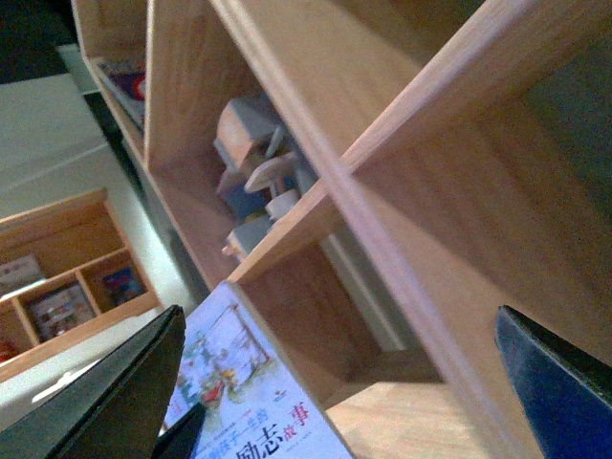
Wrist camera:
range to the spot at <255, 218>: 84.8 cm.
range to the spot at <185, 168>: 89.1 cm.
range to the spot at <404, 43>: 41.0 cm.
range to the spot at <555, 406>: 8.0 cm.
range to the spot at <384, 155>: 32.2 cm.
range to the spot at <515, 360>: 9.3 cm.
